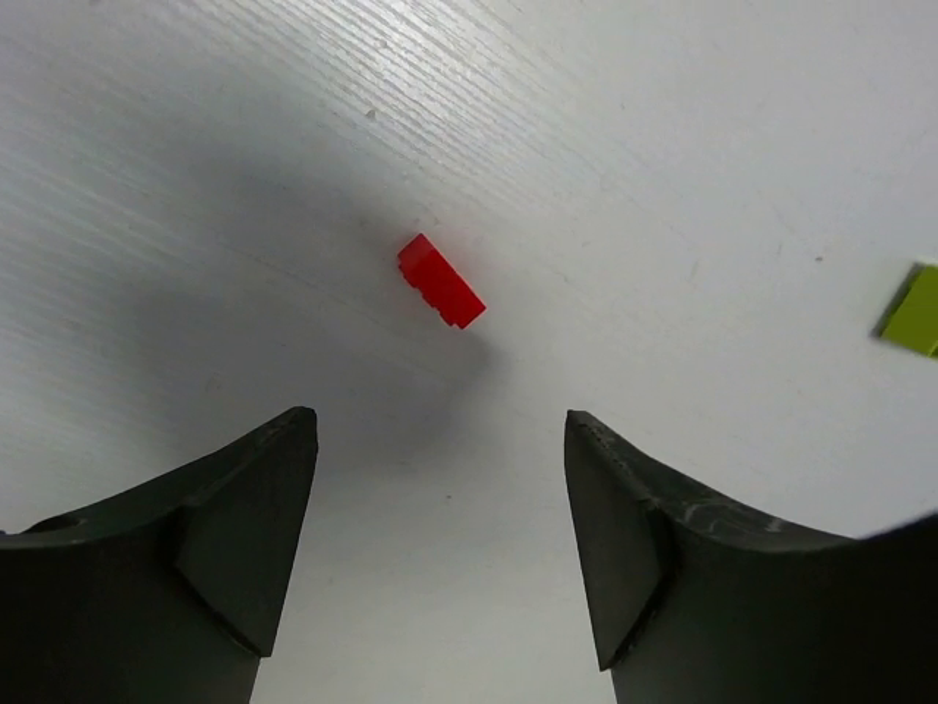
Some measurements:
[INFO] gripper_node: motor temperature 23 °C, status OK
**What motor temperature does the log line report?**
The log line reports a motor temperature of 23 °C.

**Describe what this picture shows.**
A small toy brick lies on a pale surface in front of two open gripper fingers, with part of another block at the right edge.

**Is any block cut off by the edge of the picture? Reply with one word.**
Yes

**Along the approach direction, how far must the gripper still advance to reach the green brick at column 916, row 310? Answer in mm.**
71 millimeters

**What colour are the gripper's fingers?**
Black or very dark grey

